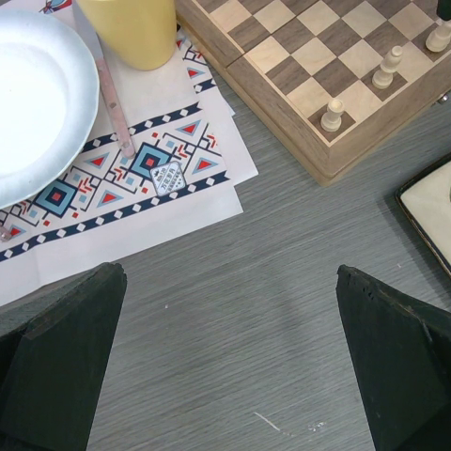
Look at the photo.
**To spot the pale pawn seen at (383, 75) near the end of an edge-to-edge sweep of the photo, should the sweep begin at the right or left edge?**
Left

**Seen from the wrist camera, should the robot steer its gripper right or left to approach the pale pawn?**
Right

